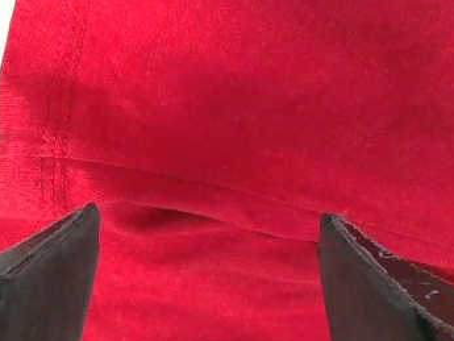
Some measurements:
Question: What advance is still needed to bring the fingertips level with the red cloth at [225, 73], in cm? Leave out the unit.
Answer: 6

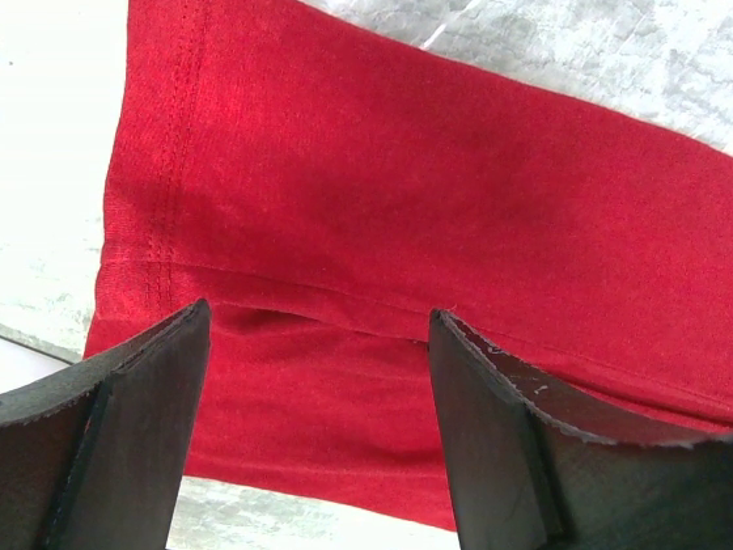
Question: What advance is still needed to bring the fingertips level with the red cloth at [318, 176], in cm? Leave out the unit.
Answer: 7

